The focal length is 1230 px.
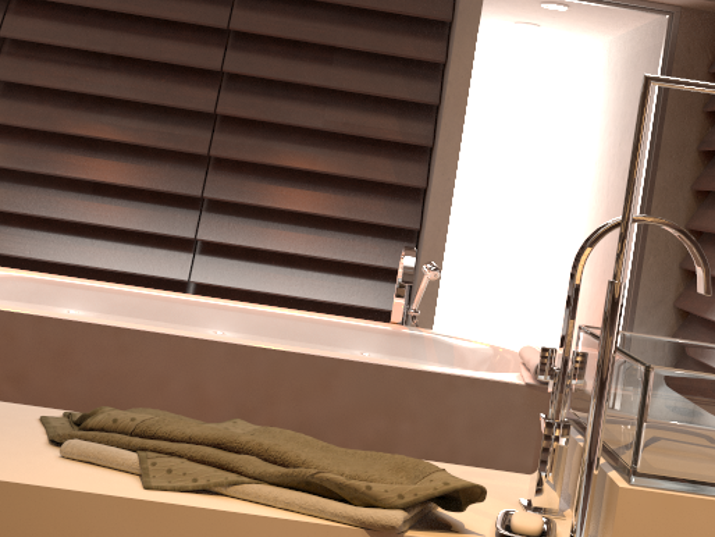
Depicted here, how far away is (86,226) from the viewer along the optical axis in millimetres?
5570

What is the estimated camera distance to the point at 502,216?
19.3ft

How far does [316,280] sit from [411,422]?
247 centimetres

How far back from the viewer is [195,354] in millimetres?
3113

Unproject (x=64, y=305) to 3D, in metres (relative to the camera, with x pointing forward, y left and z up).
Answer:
(3.88, 0.91, -0.11)

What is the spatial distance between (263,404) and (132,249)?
8.42 ft

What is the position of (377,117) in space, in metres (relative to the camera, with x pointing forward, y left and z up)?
(5.52, -0.09, 0.68)

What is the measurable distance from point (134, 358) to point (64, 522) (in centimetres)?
187

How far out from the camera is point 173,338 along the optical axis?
3.11 metres

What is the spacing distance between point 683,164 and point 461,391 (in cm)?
312

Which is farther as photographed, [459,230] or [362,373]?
[459,230]

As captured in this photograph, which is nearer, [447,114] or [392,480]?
[392,480]

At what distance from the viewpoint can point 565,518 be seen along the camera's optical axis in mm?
1422

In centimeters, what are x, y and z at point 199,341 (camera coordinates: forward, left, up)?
(311, 39, -18)

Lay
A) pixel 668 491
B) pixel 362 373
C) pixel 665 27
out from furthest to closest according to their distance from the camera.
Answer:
1. pixel 665 27
2. pixel 362 373
3. pixel 668 491

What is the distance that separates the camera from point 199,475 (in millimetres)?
1318

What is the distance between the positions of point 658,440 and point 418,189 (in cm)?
436

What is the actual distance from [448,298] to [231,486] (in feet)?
15.2

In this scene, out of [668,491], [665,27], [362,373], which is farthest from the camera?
[665,27]

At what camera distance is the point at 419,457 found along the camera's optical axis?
10.3 feet

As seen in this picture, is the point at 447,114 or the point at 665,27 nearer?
the point at 447,114

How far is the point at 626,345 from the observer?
160 centimetres

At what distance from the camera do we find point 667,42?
5.84 meters
